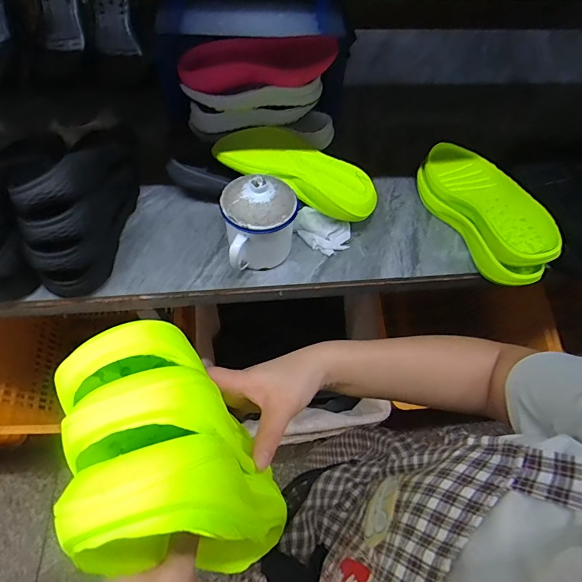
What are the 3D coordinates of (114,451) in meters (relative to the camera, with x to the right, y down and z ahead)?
(-0.105, 0.095, 0.232)

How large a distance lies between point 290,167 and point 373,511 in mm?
477

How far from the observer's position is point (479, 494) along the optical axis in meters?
0.241

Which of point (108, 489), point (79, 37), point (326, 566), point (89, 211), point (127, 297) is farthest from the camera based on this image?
point (79, 37)

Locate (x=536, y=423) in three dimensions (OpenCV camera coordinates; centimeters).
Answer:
(20.3, 10.9, 32.4)

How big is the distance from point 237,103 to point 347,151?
269 mm

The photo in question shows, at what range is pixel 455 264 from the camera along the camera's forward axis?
0.649 meters

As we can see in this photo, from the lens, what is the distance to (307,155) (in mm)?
631

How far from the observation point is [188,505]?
0.179 meters

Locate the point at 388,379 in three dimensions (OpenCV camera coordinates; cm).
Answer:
(9.9, 8.9, 39.7)

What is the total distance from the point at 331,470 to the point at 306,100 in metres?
0.576

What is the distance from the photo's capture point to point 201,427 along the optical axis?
0.713 ft

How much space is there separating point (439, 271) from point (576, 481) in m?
0.447

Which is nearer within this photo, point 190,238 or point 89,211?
point 89,211

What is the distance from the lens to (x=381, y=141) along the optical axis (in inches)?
46.61

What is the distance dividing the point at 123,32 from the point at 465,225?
2.668 feet

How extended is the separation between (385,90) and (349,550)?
3.587 ft

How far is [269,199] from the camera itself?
52.7 cm

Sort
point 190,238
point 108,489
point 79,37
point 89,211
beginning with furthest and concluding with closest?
point 79,37 → point 190,238 → point 89,211 → point 108,489

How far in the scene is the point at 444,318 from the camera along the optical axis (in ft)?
4.604

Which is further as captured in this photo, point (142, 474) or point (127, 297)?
point (127, 297)

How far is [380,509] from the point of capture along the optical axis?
32.6 centimetres
